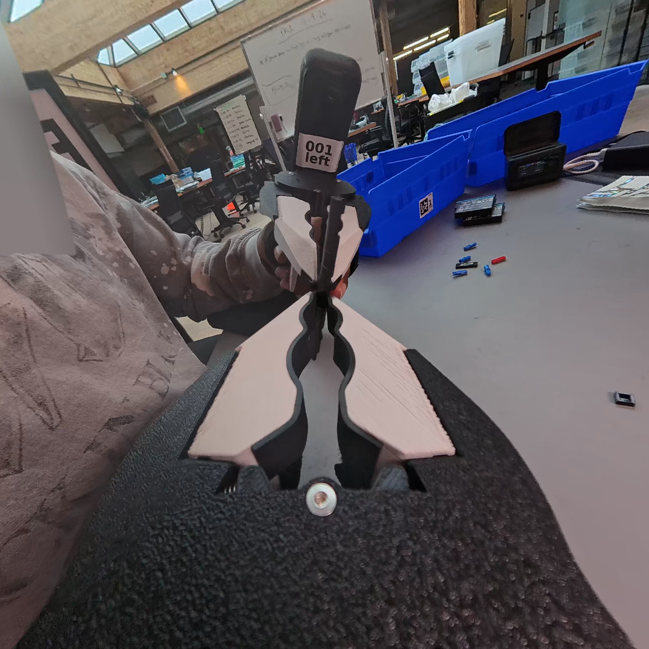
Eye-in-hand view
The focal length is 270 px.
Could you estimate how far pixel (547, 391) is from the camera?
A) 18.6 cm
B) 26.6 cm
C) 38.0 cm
A) 18.6 cm
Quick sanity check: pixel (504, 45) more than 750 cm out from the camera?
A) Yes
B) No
B) No
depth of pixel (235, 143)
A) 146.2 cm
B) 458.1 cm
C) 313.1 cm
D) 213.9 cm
D) 213.9 cm
